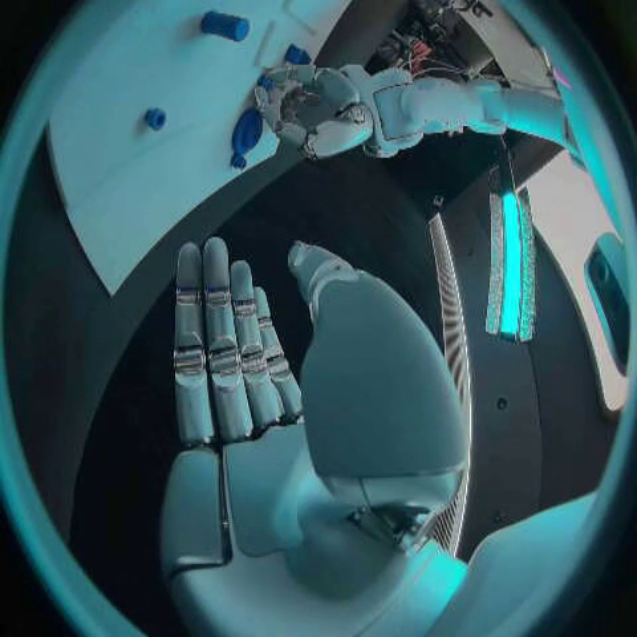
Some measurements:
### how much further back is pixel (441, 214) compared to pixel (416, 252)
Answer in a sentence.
The depth gap between pixel (416, 252) and the farther pixel (441, 214) is 0.55 m.

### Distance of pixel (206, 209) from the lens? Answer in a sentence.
Looking through the camera, pixel (206, 209) is about 0.25 m away.

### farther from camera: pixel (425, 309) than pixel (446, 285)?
No

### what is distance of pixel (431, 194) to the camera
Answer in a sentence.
Pixel (431, 194) is at a depth of 2.46 m.

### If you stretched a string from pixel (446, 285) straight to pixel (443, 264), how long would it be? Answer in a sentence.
Measured in 3D, the distance from pixel (446, 285) to pixel (443, 264) is 0.34 m.

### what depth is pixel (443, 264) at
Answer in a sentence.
Looking through the camera, pixel (443, 264) is about 2.26 m away.

